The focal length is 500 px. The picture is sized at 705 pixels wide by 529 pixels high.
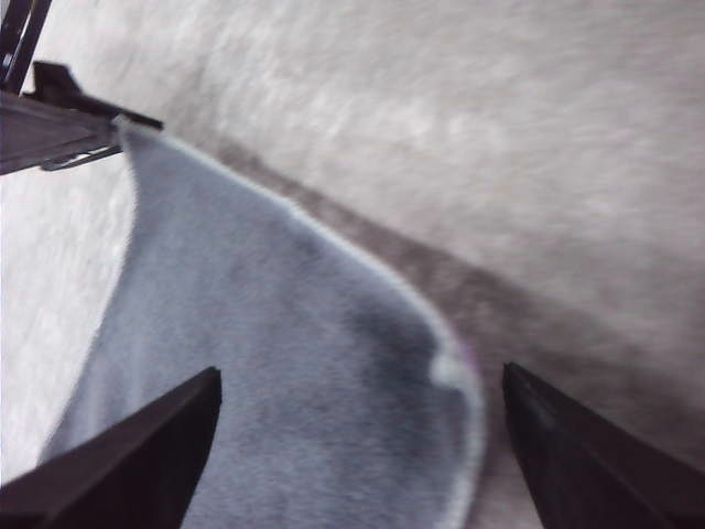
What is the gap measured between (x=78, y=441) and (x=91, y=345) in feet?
0.183

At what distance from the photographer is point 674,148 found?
11.4 cm

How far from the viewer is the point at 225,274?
22.8 centimetres

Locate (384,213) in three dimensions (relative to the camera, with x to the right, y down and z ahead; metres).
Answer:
(0.008, -0.017, 0.171)

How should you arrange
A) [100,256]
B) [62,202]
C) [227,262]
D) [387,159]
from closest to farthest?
[387,159], [227,262], [100,256], [62,202]

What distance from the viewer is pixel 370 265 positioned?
0.556 feet

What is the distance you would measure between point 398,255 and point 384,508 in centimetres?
7.6

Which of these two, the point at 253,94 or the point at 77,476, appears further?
the point at 253,94

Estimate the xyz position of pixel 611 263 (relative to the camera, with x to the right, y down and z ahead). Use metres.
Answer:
(0.059, 0.000, 0.118)

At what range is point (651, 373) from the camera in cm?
10.8

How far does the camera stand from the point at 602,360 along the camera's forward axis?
0.377ft

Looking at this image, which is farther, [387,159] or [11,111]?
[11,111]

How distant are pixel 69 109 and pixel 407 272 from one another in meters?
0.187

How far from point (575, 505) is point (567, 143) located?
0.285 feet

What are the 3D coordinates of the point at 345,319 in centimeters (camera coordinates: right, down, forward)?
(-0.6, 1.9, 17.2)

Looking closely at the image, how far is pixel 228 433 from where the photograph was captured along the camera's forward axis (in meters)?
0.202

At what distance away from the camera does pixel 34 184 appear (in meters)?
0.491

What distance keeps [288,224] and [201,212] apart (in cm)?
7.1

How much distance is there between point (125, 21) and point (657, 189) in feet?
1.429

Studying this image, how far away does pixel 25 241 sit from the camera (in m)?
0.469

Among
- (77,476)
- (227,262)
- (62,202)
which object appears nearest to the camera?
(77,476)

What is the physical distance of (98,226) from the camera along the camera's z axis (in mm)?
350

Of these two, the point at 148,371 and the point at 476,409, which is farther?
the point at 148,371
